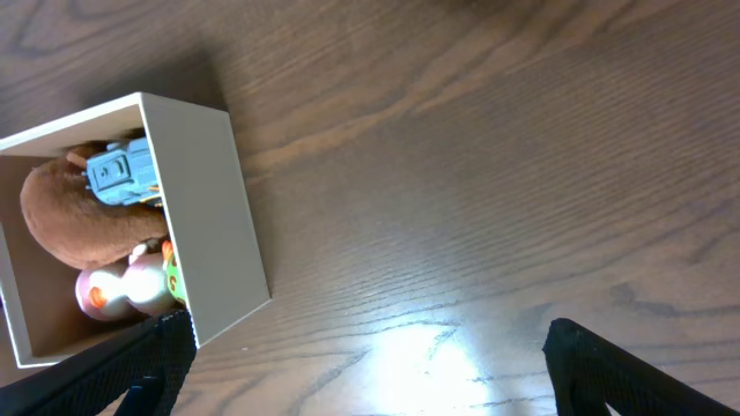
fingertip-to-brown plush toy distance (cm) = 32.6
